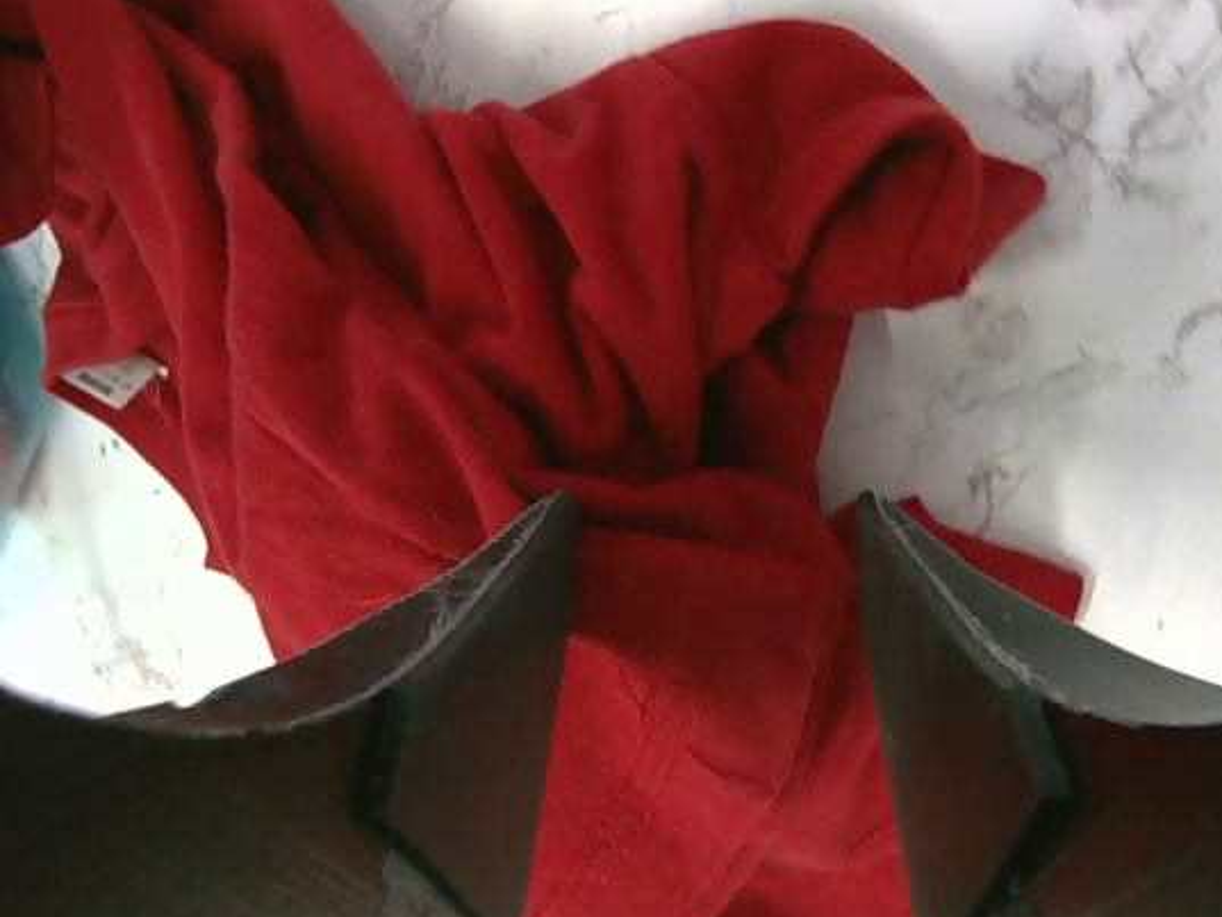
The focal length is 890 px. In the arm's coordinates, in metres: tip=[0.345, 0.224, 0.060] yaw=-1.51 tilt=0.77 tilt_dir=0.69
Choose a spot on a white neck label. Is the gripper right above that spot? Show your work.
White neck label: at (110, 383)
Spot straight below the gripper: (745, 497)
Offset right in the image ≈ -0.242 m
Offset up in the image ≈ -0.012 m, after correcting for the viewing angle (in raw pixels, the point is above the landing spot)
Image right, in the arm's axes = (cos(yaw), sin(yaw)) = (cos(-1.51), sin(-1.51)) = (0.061, -0.998)
Image up, in the arm's axes = (-sin(yaw), cos(yaw)) = (0.998, 0.061)
Move = offset right × image right + offset up × image up = -0.242 × (0.061, -0.998) + (-0.012) × (0.998, 0.061) = (-0.027, 0.241) m
Target = tip + move = (0.345, 0.224) + (-0.027, 0.241) = (0.318, 0.465) m
Distance to move = √((-0.027)² + 0.241²) = 0.243 m
Lined up (within 0.02 m)? 0.243 ≥ 0.02, so no
